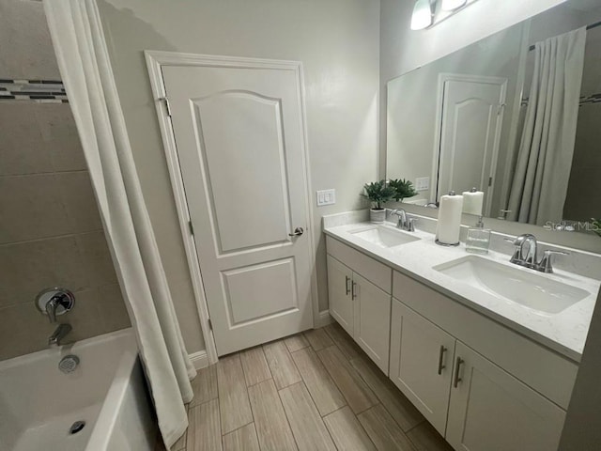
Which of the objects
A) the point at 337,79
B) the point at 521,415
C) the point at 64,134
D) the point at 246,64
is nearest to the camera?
the point at 521,415

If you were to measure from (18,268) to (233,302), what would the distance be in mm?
1145

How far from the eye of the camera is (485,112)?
1.29 m

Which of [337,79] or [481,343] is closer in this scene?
[481,343]

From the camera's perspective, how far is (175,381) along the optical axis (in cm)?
129

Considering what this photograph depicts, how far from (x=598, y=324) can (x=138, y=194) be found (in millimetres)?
1500

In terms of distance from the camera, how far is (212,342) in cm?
178

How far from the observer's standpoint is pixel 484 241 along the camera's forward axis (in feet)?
4.21

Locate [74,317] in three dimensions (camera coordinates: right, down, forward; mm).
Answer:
(-1291, 523, 1405)

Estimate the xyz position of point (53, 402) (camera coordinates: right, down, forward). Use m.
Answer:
(-1.36, 0.98, 1.35)

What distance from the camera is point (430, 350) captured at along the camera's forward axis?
1.12 metres

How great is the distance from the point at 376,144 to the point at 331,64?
670 mm

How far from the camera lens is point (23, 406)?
1.30 metres

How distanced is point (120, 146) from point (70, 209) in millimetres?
528

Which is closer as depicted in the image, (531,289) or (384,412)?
(531,289)

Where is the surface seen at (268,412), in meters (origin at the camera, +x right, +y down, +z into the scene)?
(-0.19, 1.09, 1.44)

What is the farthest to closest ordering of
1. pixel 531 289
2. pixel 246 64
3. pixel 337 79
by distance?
1. pixel 337 79
2. pixel 246 64
3. pixel 531 289

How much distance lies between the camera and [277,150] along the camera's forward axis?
168 centimetres

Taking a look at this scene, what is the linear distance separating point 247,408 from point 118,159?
153 cm

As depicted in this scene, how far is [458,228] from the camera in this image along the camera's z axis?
1.40 meters

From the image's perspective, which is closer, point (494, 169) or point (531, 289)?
point (531, 289)

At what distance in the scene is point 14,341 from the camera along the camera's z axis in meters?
1.31

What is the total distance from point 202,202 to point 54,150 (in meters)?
0.74
